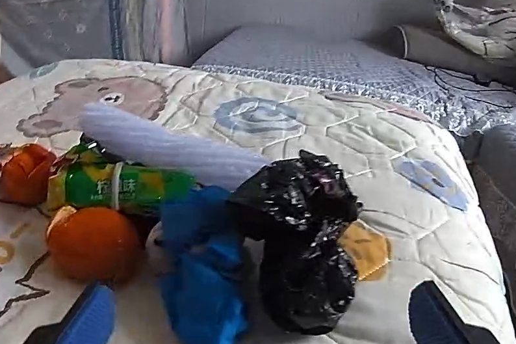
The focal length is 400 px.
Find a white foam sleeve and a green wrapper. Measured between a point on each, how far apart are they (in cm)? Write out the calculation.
White foam sleeve: at (173, 146), depth ≈ 26.0 cm
Green wrapper: at (126, 186), depth ≈ 25.8 cm
Gap in the image plane ≈ 4.2 cm
Depth gap = 26.0 - 25.8 = 0.2 cm
Distance = √(gap in the image plane² + depth gap²) = √(4.2² + 0.2²) = 4.2 cm
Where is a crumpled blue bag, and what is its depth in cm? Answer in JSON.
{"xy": [205, 279], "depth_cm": 20.0}
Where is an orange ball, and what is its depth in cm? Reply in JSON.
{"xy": [95, 244], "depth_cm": 23.1}
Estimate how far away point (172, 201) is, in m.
0.23
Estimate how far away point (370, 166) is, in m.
0.39
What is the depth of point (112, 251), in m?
0.23
